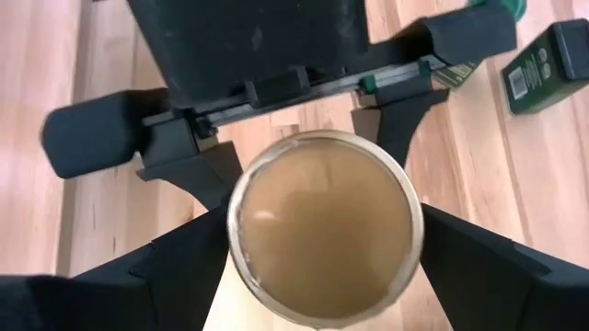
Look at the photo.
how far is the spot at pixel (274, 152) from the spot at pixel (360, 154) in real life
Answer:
Roughly 2.7 centimeters.
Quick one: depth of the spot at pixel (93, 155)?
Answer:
Roughly 11.1 centimeters.
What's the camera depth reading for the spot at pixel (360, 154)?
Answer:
Roughly 9.5 centimeters.
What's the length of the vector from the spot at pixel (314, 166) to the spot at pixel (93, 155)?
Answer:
Roughly 8.4 centimeters.
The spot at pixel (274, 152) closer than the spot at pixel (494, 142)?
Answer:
Yes.
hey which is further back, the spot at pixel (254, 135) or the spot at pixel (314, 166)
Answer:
The spot at pixel (254, 135).
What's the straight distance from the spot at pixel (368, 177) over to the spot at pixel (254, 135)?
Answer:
Roughly 27.6 centimeters.
